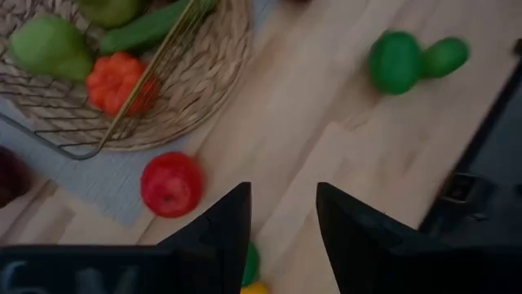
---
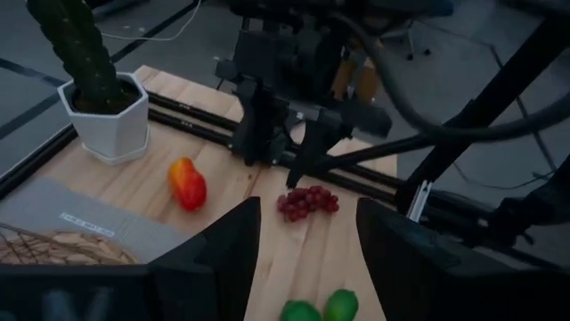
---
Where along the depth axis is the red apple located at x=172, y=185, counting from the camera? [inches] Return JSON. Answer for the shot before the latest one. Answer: {"result_in": 12.1}
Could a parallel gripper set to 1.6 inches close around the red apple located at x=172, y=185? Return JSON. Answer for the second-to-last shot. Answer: {"result": false}
